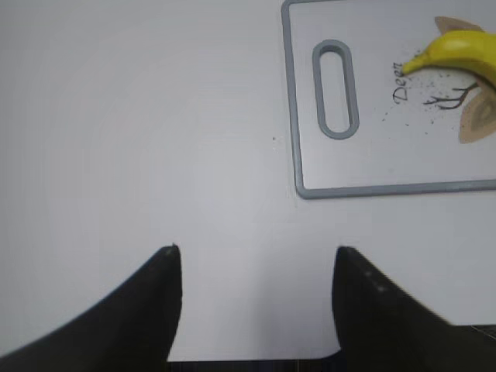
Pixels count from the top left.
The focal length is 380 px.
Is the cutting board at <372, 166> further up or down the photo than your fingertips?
up
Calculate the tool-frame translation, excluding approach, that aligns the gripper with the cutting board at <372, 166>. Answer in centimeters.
right by 11.4; down by 4.9
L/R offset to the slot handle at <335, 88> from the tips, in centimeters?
right by 8.3
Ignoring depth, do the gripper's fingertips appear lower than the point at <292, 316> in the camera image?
no
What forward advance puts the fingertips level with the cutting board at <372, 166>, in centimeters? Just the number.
24.6
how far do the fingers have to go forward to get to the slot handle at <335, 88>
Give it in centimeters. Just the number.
29.6
